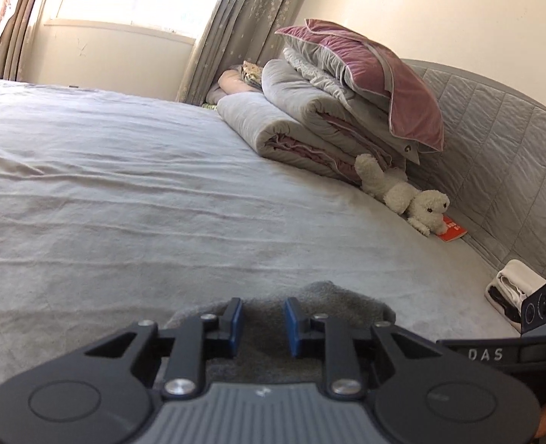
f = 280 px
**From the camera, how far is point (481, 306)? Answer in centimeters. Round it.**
The camera is 43cm from point (481, 306).

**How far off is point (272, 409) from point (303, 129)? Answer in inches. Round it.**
My estimate is 31in.

